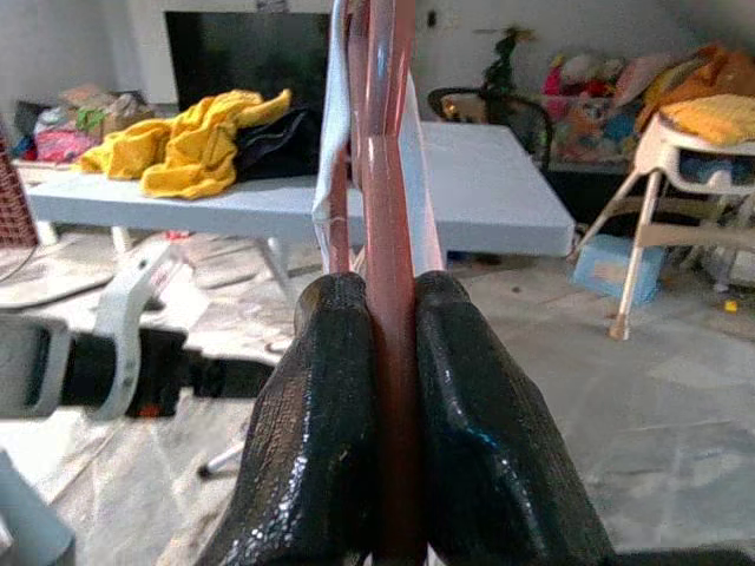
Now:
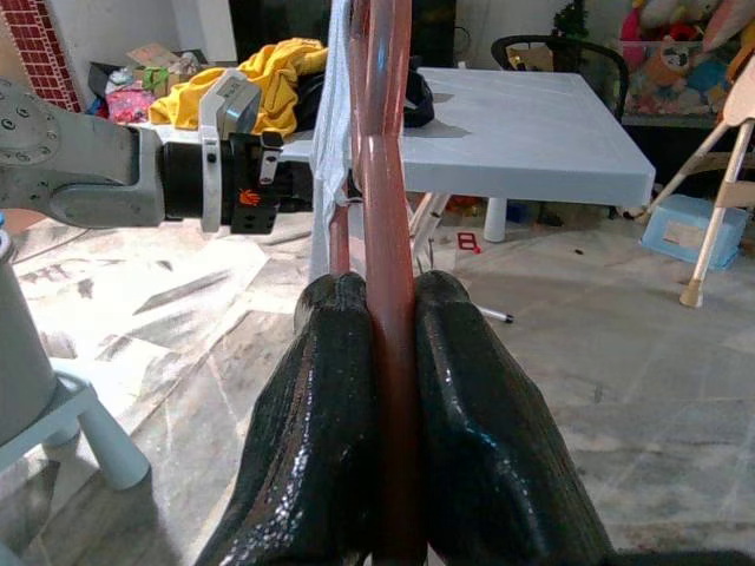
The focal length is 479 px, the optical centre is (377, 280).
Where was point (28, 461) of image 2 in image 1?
out of view
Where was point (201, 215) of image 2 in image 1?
moved
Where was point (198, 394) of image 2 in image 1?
[130, 452]
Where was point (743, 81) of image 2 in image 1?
[649, 135]
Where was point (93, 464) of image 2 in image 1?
[4, 541]
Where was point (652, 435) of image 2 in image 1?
[592, 467]
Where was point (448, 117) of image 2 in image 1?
hidden
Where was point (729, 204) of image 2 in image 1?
[646, 244]
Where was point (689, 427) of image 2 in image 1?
[624, 457]
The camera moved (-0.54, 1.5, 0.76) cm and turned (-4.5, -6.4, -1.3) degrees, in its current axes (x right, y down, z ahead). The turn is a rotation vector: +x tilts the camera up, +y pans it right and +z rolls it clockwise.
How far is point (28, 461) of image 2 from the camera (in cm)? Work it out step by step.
Match in image 1: out of view, so can't triangulate
Estimated depth ≈ 110.9 cm
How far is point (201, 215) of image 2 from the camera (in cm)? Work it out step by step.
Match in image 1: it moved, so can't triangulate
Estimated depth ≈ 31.6 cm
